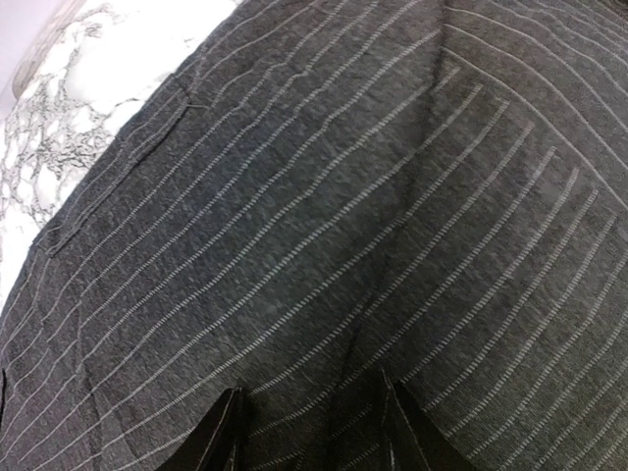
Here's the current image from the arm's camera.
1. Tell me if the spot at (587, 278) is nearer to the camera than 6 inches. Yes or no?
Yes
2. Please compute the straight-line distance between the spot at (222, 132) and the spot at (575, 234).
About 5.0 inches
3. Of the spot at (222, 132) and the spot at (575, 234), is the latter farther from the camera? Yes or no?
No
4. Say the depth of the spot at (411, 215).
About 4.0 inches
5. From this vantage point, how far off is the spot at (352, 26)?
About 4.3 inches
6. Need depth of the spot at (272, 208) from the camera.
About 4.1 inches
